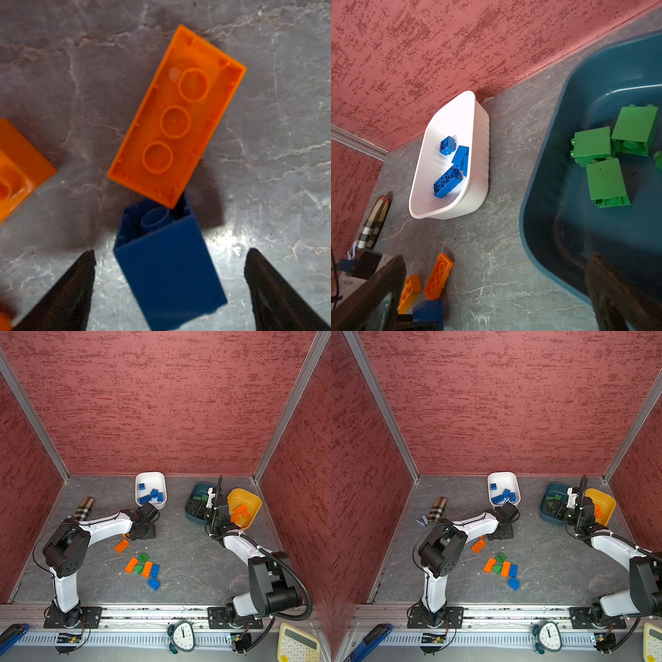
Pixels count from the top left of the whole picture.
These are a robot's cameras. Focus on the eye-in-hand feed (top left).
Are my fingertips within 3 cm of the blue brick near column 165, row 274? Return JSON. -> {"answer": true}
